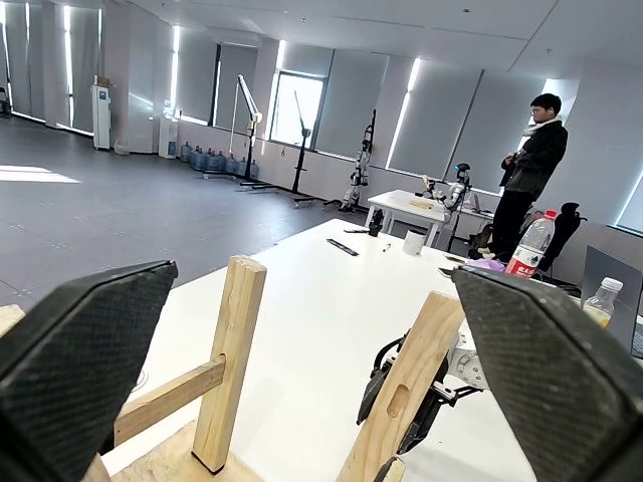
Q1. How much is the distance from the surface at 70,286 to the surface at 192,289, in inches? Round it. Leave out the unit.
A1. 26

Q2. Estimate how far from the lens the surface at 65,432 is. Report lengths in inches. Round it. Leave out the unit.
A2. 2

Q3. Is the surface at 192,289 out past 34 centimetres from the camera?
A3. Yes.

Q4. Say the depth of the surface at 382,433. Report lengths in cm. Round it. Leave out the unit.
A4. 29

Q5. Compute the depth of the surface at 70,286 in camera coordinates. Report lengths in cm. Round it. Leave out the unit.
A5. 6

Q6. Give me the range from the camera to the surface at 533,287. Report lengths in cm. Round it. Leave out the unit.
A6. 7

